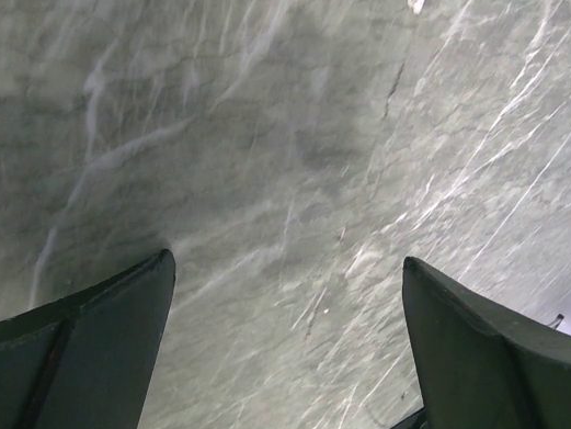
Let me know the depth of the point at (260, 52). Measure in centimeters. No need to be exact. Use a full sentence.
In camera coordinates, the point at (260, 52) has a depth of 13 centimeters.
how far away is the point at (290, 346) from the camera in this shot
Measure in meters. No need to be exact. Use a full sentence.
The point at (290, 346) appears at a camera distance of 0.24 meters.
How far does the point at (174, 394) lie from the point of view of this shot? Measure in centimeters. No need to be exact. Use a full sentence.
The distance between the lens and the point at (174, 394) is 20 centimeters.
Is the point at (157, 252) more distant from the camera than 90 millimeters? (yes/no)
yes
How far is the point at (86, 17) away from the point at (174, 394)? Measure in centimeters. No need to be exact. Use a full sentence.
The point at (86, 17) and the point at (174, 394) are 17 centimeters apart.
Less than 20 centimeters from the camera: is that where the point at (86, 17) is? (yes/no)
yes
